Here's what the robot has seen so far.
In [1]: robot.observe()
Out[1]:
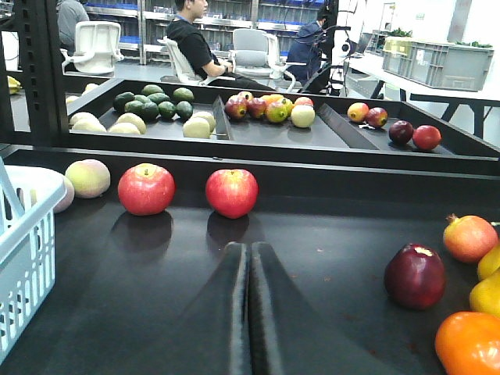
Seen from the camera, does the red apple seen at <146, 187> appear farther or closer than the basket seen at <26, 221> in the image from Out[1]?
farther
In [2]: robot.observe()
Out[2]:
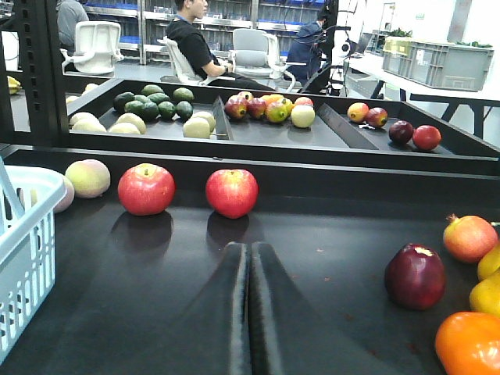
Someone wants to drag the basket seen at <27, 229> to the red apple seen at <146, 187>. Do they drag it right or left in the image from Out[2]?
right
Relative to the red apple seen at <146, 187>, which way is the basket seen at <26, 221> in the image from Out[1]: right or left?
left
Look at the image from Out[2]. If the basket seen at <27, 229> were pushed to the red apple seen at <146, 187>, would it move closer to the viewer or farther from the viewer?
farther
